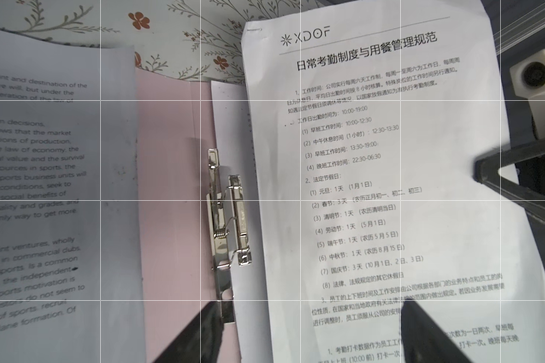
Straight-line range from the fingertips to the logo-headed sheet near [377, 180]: 12.4 centimeters.
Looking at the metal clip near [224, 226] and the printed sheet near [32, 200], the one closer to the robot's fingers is the metal clip.
